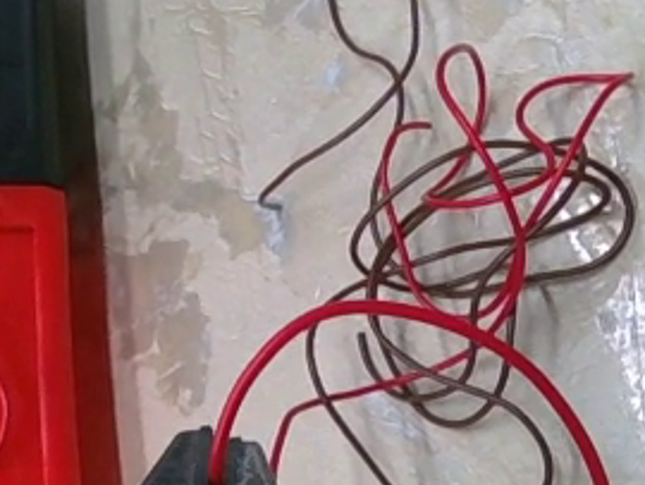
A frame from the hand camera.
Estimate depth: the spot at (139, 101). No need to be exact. 0.33 meters.
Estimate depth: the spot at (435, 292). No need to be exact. 0.24 meters.
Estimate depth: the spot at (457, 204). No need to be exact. 0.24 meters.
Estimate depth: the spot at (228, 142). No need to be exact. 0.30 meters.
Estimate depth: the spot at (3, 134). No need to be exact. 0.30 meters.
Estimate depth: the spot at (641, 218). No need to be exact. 0.22 meters.
